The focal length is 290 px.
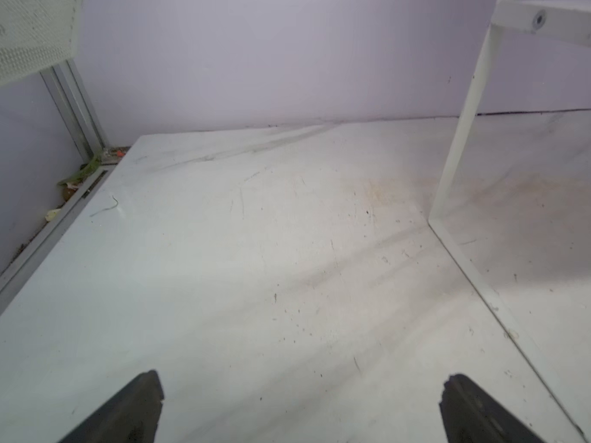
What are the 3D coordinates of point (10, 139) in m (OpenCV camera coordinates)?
(-0.321, -0.087, 0.340)

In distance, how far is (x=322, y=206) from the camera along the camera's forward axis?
30.4 cm

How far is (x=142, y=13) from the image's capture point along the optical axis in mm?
376

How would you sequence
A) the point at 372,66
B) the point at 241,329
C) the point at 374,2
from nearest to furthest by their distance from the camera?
1. the point at 241,329
2. the point at 374,2
3. the point at 372,66

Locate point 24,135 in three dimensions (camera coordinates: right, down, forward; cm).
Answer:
(-32.2, -9.5, 35.9)

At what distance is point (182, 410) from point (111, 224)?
204mm

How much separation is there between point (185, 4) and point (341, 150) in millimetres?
259

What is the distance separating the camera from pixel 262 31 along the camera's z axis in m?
0.39

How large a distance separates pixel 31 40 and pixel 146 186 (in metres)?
0.16

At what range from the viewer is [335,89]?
43.9 cm

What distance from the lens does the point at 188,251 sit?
0.26 m

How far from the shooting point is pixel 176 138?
0.45 meters

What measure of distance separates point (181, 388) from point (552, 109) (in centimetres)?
63.6

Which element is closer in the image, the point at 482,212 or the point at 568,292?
the point at 568,292

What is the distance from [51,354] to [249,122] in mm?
363

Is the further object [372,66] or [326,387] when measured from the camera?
[372,66]

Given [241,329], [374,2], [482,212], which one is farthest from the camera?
[374,2]

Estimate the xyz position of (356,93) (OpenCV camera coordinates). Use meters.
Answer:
(0.094, -0.183, 0.442)

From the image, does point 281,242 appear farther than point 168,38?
No

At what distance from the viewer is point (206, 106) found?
1.462 feet

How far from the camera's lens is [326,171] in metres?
0.36

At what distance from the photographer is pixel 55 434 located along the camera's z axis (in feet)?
0.52

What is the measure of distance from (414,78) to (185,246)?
39.3cm
